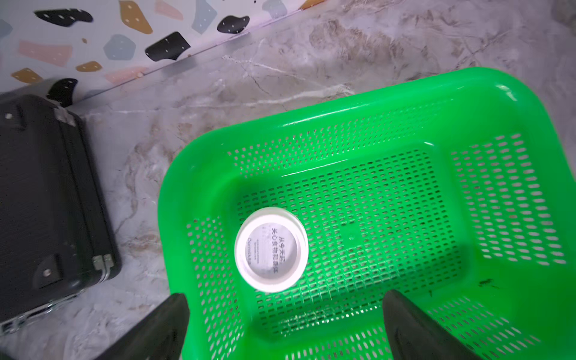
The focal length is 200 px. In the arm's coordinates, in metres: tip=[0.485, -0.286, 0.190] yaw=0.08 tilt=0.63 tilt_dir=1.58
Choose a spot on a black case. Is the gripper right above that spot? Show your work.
Black case: pixel (58, 251)
Where the gripper would land: (279, 262)
Offset right in the image: about -0.216 m
Offset up in the image: about 0.008 m
Image right, in the arm's axes = (cos(yaw), sin(yaw)) = (cos(0.08), sin(0.08)) = (0.997, 0.080)
Image up, in the arm's axes = (-sin(yaw), cos(yaw)) = (-0.080, 0.997)
Move = offset right * image right + offset up * image up = -0.216 * (0.997, 0.080) + 0.008 * (-0.080, 0.997) = (-0.216, -0.009) m
Goal = tip + move = (0.485, -0.286) + (-0.216, -0.009) = (0.269, -0.295) m
Length of the move = sqrt((-0.216)^2 + (-0.009)^2) = 0.216 m
Lined up (within 0.02 m)? 0.216 >= 0.02, so no
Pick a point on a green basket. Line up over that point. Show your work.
Green basket: pixel (421, 175)
Where the gripper would land: (279, 262)
Offset right in the image: about 0.193 m
Offset up in the image: about 0.090 m
Image right, in the arm's axes = (cos(yaw), sin(yaw)) = (cos(0.08), sin(0.08)) = (0.997, 0.080)
Image up, in the arm's axes = (-sin(yaw), cos(yaw)) = (-0.080, 0.997)
Move = offset right * image right + offset up * image up = 0.193 * (0.997, 0.080) + 0.090 * (-0.080, 0.997) = (0.185, 0.105) m
Goal = tip + move = (0.485, -0.286) + (0.185, 0.105) = (0.670, -0.181) m
Length of the move = sqrt(0.185^2 + 0.105^2) = 0.213 m
Lined up already (within 0.02 m)? 0.213 >= 0.02, so no
